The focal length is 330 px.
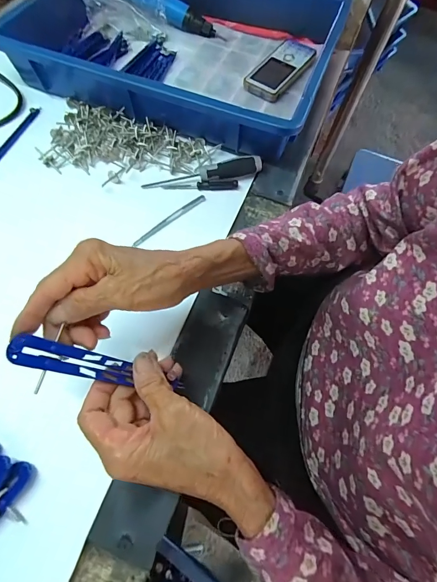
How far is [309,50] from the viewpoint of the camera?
1.531ft

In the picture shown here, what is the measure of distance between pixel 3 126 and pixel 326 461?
1.816ft

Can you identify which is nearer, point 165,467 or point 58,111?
point 165,467

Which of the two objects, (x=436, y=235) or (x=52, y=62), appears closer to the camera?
(x=436, y=235)

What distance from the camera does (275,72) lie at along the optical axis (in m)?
0.457

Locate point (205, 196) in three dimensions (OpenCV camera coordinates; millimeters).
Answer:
(-16, -120, 399)

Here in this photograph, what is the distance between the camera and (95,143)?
0.414 m

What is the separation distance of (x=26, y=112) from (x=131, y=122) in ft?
0.519

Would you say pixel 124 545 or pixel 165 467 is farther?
pixel 124 545

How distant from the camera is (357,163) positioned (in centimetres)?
118.3

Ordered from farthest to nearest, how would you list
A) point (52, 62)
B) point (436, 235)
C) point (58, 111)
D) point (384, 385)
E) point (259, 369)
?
point (259, 369) → point (58, 111) → point (52, 62) → point (384, 385) → point (436, 235)

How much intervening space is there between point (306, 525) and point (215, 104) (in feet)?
1.260

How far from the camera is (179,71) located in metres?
0.475

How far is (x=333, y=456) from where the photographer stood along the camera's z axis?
29.4 centimetres

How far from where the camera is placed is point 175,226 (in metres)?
0.385

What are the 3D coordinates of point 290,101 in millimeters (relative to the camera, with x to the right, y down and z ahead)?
(105, -280, 456)

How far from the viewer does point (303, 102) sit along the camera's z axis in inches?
13.92

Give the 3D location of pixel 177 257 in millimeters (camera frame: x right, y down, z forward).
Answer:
(-30, -27, 247)

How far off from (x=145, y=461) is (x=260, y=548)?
8.4cm

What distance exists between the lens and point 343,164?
1.523 meters

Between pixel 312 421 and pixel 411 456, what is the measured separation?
0.117m

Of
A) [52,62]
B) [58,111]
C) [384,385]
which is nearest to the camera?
[384,385]

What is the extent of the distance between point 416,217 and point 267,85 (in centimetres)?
30.1
